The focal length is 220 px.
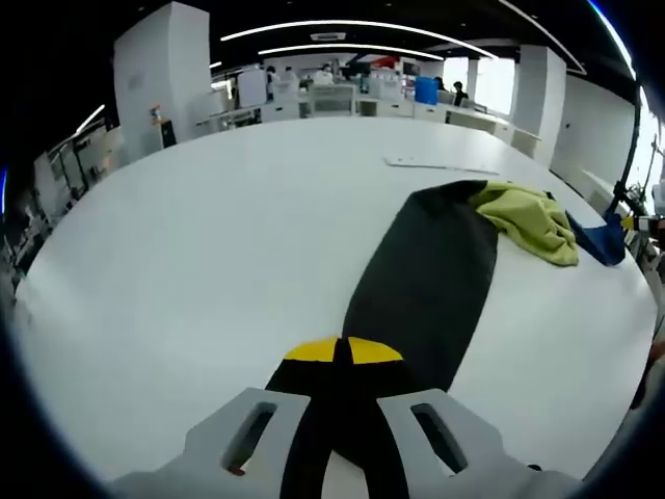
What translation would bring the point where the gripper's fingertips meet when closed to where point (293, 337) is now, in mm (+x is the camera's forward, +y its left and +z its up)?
(28, 34, -19)

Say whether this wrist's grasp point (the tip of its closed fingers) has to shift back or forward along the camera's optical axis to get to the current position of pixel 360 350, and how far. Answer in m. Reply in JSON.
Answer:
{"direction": "back", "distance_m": 0.031}

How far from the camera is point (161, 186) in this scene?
1.273ft

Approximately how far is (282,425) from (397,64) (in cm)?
718.5

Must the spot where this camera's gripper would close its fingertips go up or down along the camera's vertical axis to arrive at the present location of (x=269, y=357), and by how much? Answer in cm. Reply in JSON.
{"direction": "down", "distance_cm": 3.0}

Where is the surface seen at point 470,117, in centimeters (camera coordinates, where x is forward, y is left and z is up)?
(246.9, -189.4, 187.7)

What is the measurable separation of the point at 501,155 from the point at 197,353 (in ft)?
2.86

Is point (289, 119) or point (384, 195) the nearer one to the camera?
point (384, 195)

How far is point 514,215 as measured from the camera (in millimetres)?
225

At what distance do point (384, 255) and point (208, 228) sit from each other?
22.6 centimetres

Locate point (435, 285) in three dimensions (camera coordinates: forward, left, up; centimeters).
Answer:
(16.2, -7.4, -3.2)

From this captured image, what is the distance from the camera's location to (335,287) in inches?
7.38

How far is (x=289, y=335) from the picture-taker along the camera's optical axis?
0.501ft

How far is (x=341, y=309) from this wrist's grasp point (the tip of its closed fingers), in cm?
4.7

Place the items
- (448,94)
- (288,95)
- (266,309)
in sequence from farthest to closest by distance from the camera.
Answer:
(448,94) > (288,95) > (266,309)

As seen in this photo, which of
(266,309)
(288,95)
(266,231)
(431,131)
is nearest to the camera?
(266,309)

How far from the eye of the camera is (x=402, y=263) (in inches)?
7.10

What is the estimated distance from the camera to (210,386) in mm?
114

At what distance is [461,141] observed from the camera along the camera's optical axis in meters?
0.61

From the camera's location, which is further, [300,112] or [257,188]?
[300,112]

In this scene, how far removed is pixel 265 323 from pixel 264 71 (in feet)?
8.06

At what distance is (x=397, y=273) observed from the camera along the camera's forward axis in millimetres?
170

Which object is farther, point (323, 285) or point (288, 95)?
point (288, 95)

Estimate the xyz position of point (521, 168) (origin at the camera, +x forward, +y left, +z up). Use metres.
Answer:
(0.480, -0.547, 0.232)

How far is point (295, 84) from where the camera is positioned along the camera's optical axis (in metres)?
1.80

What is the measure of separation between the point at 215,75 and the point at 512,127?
21.334ft

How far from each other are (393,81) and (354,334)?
243.6cm
